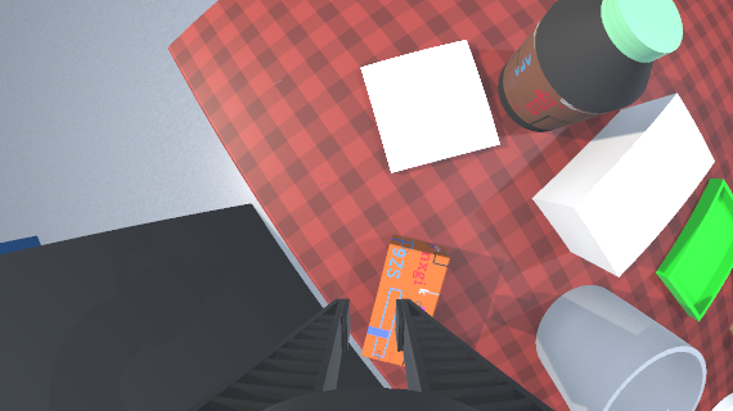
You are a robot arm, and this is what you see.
What is the distance between the bottle located at (589, 55) and the tray located at (706, 249), measured point to point? Tell me briefly.
=> The distance is about 24cm.
More than 12cm between the camera and the box located at (404, 280)? True or false?
=> True
Tell me the distance between the block located at (626, 183) and the box located at (404, 280). Tell me briefly.
=> Just about 14cm.
